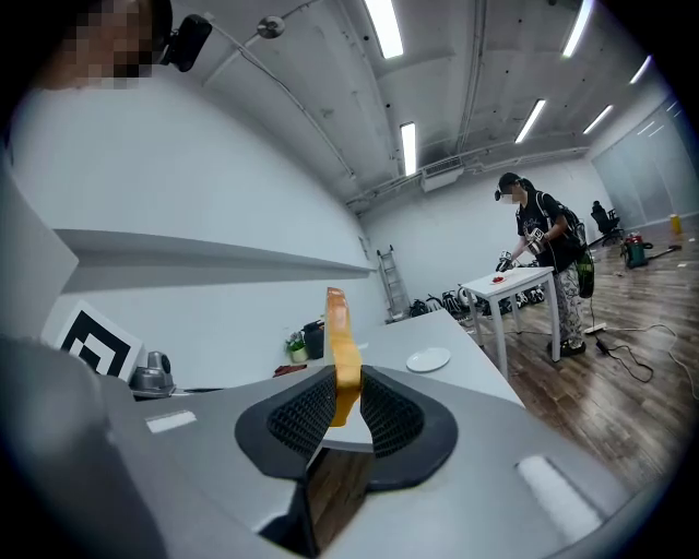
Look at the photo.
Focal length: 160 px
(1) Say the depth of the point at (413,324). [m] Format: JSON
Solution: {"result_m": 0.96}
(2) Tell me how much more distant the point at (448,264) is than the point at (308,169). [m] Format: JSON
Solution: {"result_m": 1.20}
(3) How much farther into the scene does the point at (434,305) lie than the point at (441,343) in m? Format: JSON
Solution: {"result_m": 2.34}
(4) Not the pixel distance, the real one: how far is the point at (483,302) from the point at (433,233) in m? Format: JSON
Solution: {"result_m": 1.81}
(5) Does the camera see the point at (483,302) from a shorter distance than the point at (433,233)? Format: JSON
Solution: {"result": true}
(6) Taking depth into account, what's the distance between the point at (413,324) and the point at (308,169) in m? Format: JSON
Solution: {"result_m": 2.36}
(7) Please determine how far apart the point at (441,343) and the point at (448,264) are. [m] Format: JSON
Solution: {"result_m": 3.25}
